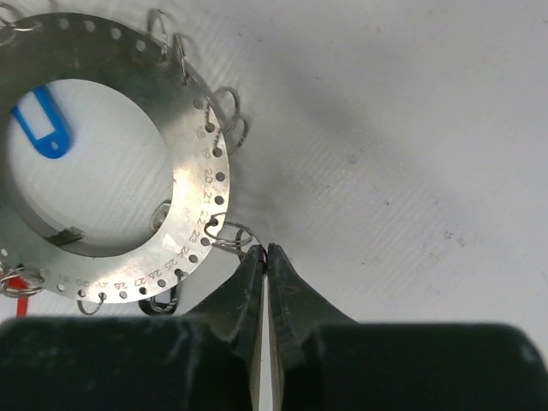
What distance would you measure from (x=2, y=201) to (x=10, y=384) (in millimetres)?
197

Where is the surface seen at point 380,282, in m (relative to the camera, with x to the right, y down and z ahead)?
(0.060, 0.044, 0.211)

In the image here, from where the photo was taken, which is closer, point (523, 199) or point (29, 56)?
point (29, 56)

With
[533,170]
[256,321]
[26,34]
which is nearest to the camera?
[256,321]

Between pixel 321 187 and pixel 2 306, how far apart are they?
0.642 ft

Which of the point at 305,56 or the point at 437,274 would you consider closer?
the point at 305,56

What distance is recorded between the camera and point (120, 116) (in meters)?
0.178

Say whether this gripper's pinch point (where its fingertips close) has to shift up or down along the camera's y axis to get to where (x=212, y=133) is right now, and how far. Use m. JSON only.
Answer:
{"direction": "up", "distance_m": 0.054}

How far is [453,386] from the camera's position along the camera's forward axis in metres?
0.030

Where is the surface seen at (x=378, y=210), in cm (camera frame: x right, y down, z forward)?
(5.5, 0.3, 19.7)

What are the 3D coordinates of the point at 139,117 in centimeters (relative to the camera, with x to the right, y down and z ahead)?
(-6.6, -4.3, 17.9)

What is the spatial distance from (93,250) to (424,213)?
0.589ft

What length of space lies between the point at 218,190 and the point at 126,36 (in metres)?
0.082

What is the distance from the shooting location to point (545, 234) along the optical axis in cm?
20.4

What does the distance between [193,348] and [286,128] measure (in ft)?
0.523

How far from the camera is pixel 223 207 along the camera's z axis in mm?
187

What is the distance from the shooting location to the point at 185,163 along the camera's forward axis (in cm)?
18.4

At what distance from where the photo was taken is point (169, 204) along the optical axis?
191 mm

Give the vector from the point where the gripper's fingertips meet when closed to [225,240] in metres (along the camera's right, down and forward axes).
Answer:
(-0.023, 0.000, 0.050)

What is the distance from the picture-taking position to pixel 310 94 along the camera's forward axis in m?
0.178

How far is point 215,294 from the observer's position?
9.3 centimetres

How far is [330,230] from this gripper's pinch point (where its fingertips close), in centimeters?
6.1

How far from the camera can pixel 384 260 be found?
0.206 m

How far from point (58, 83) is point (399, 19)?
0.530 feet

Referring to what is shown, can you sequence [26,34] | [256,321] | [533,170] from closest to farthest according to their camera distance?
[256,321] → [26,34] → [533,170]

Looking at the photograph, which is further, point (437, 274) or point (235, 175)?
point (437, 274)

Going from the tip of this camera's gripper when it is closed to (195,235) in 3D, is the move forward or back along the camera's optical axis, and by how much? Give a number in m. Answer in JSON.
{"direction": "forward", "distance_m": 0.042}
